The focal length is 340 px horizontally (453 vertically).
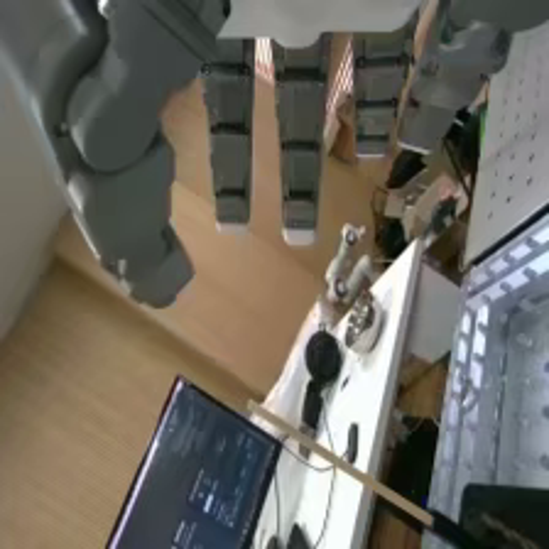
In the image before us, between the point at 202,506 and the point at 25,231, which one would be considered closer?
the point at 202,506

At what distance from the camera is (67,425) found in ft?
7.845

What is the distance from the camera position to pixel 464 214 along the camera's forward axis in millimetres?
1857

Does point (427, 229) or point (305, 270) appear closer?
point (427, 229)

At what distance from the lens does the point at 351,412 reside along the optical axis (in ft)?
2.406

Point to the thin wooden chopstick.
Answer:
(336, 459)

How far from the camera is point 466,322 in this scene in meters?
0.349

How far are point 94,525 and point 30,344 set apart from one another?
111.5cm

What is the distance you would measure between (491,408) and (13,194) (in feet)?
8.700

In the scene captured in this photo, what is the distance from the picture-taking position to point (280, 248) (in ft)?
10.073

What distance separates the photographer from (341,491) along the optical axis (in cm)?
63.5

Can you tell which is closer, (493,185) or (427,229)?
(493,185)

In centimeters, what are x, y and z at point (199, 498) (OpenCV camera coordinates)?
(-20.0, 43.6, 85.6)

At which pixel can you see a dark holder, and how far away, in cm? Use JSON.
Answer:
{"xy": [491, 515], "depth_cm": 22.5}

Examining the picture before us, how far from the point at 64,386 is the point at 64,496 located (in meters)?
0.568

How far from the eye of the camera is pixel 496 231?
35.4 centimetres

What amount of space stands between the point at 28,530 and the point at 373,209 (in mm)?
3273

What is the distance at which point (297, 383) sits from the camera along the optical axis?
103.2 cm

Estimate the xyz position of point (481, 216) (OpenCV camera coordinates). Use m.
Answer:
(0.241, -0.050, 0.394)
